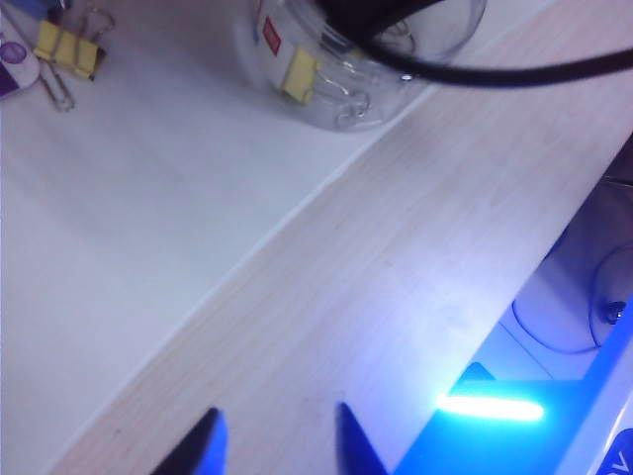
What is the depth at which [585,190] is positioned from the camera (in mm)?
373

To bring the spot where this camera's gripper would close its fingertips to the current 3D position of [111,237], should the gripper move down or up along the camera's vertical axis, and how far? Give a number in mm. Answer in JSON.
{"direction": "up", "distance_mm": 38}

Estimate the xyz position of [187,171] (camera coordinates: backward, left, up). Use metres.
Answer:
(-0.216, 0.066, 0.032)

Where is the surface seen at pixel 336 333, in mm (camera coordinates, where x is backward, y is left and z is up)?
(-284, -7, -60)

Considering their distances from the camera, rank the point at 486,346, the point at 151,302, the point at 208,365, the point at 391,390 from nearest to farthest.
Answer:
the point at 151,302 → the point at 208,365 → the point at 391,390 → the point at 486,346

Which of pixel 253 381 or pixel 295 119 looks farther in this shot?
pixel 253 381

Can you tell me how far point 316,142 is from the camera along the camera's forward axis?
239 millimetres

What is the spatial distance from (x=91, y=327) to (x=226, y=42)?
0.503 ft

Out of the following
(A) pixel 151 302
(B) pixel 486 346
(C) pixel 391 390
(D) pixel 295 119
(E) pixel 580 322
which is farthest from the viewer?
(E) pixel 580 322

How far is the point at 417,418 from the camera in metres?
0.290

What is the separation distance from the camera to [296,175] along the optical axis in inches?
9.14

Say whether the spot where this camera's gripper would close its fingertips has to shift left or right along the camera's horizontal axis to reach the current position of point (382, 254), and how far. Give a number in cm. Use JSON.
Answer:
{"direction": "right", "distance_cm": 4.8}

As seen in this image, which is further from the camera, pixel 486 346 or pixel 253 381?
pixel 486 346

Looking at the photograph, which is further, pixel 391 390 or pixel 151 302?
pixel 391 390

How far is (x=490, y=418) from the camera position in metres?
0.586

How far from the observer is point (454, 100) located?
345 millimetres

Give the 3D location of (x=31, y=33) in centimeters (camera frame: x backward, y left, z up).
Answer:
(-20.4, 13.4, 9.4)

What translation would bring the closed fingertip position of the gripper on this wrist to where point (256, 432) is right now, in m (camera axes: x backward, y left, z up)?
(-0.165, 0.030, -0.074)

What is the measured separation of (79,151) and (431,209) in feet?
0.729

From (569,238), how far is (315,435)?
4.086ft

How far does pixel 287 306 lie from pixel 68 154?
0.469 feet

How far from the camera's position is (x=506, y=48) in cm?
37.1

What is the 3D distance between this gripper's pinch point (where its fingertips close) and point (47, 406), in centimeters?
14.0

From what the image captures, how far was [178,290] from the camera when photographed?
0.206 metres

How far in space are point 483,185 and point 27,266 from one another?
0.292m

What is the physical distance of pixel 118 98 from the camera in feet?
0.697

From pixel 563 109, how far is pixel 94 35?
1.156 ft
